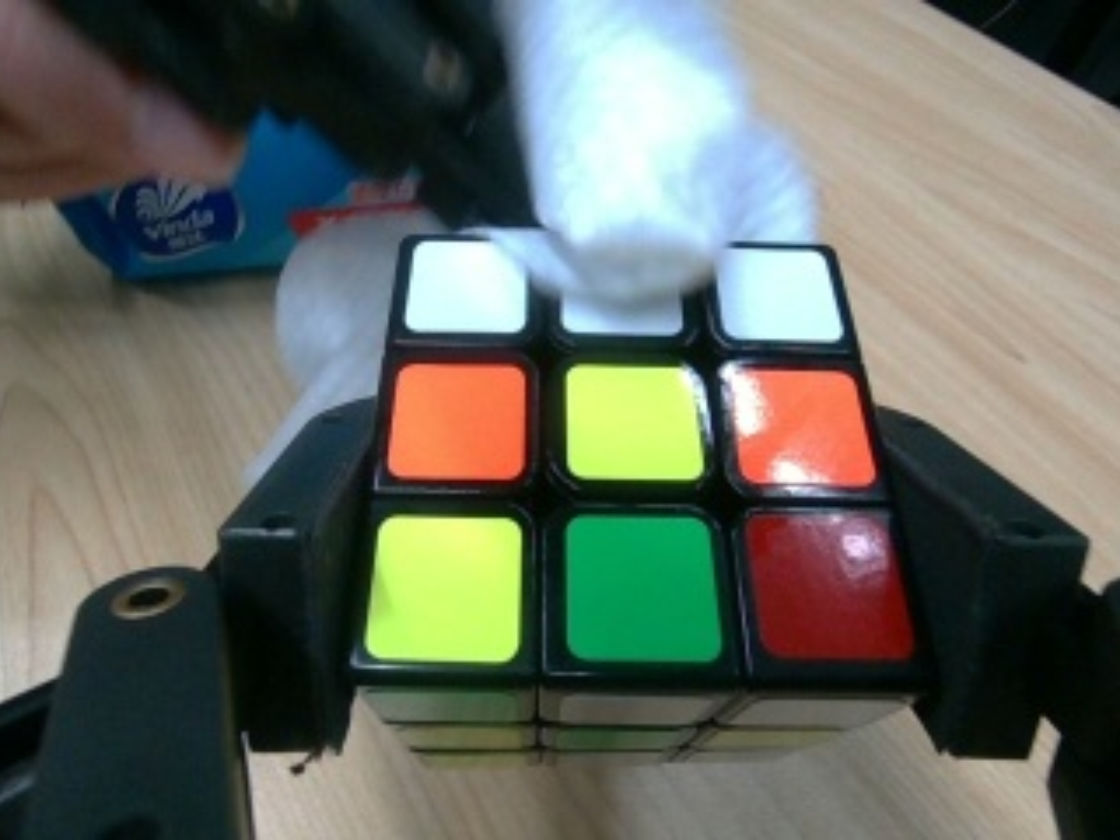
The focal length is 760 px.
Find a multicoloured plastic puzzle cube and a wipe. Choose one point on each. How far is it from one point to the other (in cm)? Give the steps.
Multicoloured plastic puzzle cube: pixel (635, 603), depth ~ 6.6 cm
Wipe: pixel (666, 180), depth ~ 9.5 cm
Gap in the image plane ~ 4.6 cm
Depth gap = 9.5 - 6.6 = 2.9 cm
Distance = sqrt(gap in the image plane**2 + depth gap**2) = sqrt(4.6**2 + 2.9**2) = 5.4 cm
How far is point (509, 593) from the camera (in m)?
0.067
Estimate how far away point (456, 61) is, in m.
0.104
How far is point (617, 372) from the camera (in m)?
0.079
